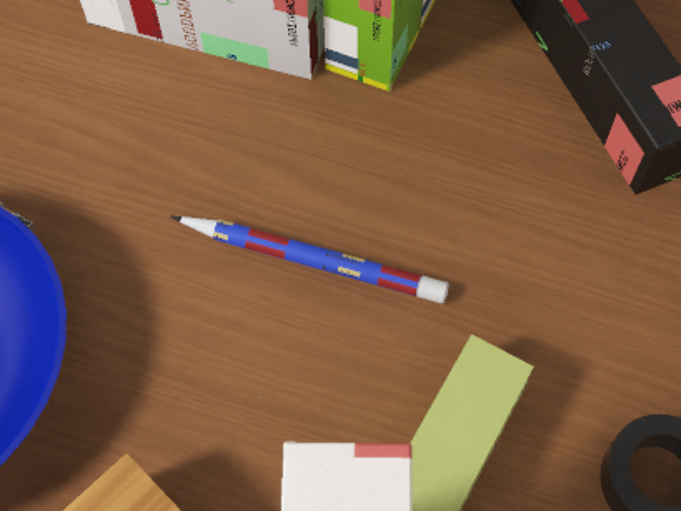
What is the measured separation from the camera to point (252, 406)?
0.499m

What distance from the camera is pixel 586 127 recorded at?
566mm

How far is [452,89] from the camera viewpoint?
0.578m

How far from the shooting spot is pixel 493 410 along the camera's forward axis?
0.464 meters

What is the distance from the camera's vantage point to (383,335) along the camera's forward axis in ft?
1.687

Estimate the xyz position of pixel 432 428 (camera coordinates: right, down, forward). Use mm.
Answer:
(40, 75, 461)

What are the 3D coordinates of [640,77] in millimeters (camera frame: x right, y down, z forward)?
(150, -89, 524)

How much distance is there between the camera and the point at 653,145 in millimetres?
509

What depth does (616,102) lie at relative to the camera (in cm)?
52.8

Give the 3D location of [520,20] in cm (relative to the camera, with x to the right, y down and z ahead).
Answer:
(10.3, -13.4, 59.9)

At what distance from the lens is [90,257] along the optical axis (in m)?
0.535

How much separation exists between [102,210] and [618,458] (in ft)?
0.916

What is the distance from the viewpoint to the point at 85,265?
532mm
